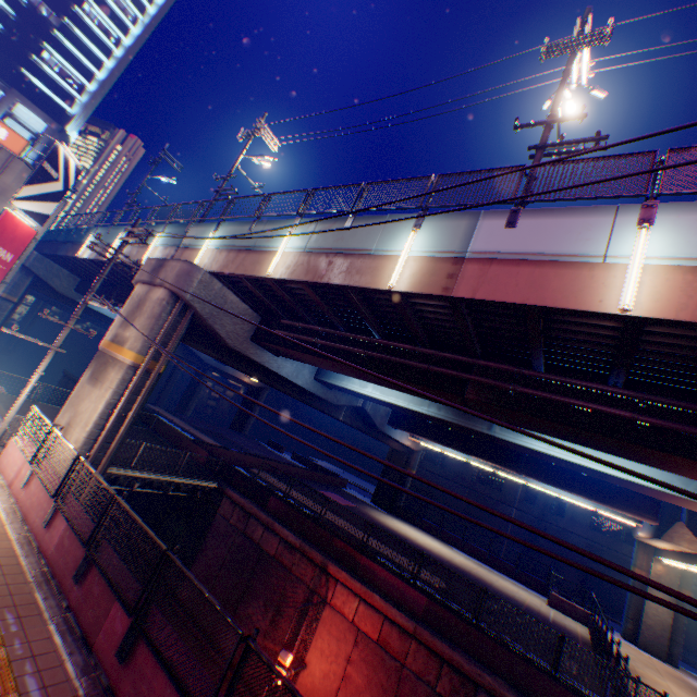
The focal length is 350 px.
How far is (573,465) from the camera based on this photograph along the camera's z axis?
45.4 ft

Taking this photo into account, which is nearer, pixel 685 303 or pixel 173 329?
pixel 685 303

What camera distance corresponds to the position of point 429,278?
8.92 meters

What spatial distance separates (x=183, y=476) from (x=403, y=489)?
18.8 meters

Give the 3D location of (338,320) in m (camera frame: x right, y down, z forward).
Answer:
(-0.39, -1.06, 13.29)

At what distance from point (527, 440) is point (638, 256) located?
9543mm

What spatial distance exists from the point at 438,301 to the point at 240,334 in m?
10.2

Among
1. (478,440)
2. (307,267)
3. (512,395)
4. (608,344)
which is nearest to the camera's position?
(608,344)

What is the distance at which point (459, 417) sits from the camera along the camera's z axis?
15.9 meters

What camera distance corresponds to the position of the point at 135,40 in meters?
43.6

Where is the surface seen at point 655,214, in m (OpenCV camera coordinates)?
(6.02, -2.64, 6.84)

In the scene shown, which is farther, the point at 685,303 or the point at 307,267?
the point at 307,267

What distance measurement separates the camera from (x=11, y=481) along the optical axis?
1065 cm

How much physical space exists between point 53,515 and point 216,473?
38.7 feet

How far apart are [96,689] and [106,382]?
33.7ft

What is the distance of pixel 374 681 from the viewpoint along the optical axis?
12.9 m

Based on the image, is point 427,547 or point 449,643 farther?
point 427,547

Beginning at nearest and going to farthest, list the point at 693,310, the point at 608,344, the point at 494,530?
the point at 494,530 < the point at 693,310 < the point at 608,344

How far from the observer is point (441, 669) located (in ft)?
39.7

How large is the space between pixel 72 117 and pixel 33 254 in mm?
22242

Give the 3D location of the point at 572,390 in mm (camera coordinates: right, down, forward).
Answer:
(6021, 1128, 9375)

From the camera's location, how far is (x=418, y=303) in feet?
32.6

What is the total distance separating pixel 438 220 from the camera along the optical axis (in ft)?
31.3
